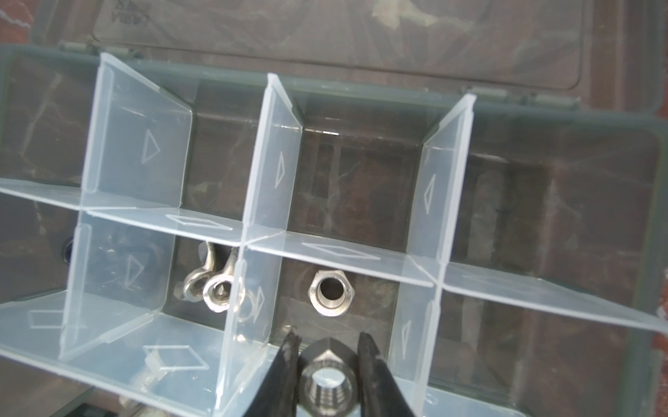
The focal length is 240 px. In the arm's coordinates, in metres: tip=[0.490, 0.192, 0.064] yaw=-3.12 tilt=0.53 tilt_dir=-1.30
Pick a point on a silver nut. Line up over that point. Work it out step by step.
Silver nut: pixel (330, 290)
Where the gripper would land: (322, 344)
Error right in the picture ≈ -0.002 m
Error up in the picture ≈ 0.009 m
Picture right, in the arm's axes = (cos(yaw), sin(yaw)) = (cos(-3.12), sin(-3.12)) = (-1.000, -0.022)
Picture up, in the arm's axes = (-sin(yaw), cos(yaw)) = (0.022, -1.000)
Move = error right × picture right + error up × picture up = -0.002 × (-1.000, -0.022) + 0.009 × (0.022, -1.000) = (0.002, -0.009) m
New position = tip + move = (0.490, 0.192) + (0.002, -0.009) = (0.492, 0.183) m
Length of the move = √(0.002² + (-0.009)²) = 0.009 m
Lined up to begin with (within 0.02 m)? 0.009 < 0.02, so yes
